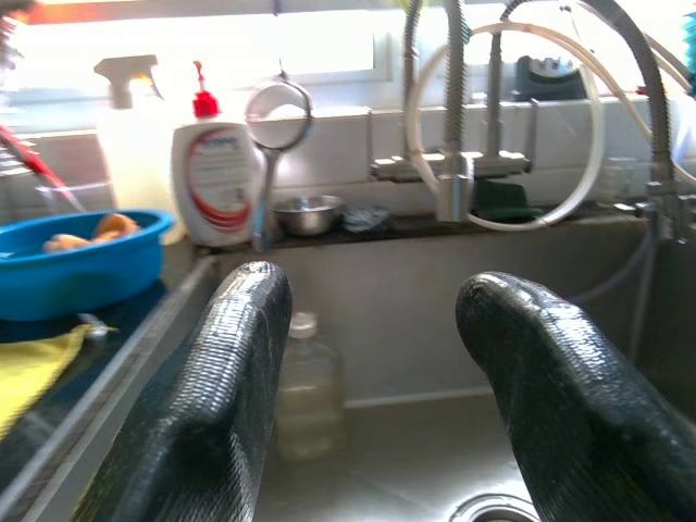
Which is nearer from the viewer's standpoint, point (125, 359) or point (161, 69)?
point (125, 359)

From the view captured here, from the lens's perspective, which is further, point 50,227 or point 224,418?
point 50,227

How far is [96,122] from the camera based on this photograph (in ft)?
1.56

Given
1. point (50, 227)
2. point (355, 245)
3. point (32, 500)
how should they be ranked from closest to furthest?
point (32, 500) → point (50, 227) → point (355, 245)

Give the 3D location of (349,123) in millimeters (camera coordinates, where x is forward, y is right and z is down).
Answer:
(509, -5, -164)

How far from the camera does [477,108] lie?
0.50m

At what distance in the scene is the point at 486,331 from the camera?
0.301 feet

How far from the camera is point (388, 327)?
54.8cm

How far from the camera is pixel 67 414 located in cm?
21.8

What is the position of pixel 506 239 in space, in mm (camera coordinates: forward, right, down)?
(523, 184, -28)

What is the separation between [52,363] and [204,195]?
0.810 feet

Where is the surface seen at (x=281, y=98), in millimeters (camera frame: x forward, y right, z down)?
(500, -84, -190)

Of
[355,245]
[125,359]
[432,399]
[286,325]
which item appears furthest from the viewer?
[432,399]

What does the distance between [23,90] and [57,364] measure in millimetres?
379

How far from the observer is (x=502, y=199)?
545mm

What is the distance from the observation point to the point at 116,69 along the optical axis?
0.46 m

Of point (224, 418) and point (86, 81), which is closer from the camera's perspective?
point (224, 418)

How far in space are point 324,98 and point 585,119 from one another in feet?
1.10

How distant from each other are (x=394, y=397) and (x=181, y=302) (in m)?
0.33

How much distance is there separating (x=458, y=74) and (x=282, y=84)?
0.25m

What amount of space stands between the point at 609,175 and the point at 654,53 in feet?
0.63

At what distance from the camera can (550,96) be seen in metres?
0.56

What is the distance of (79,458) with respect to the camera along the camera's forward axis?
201 mm
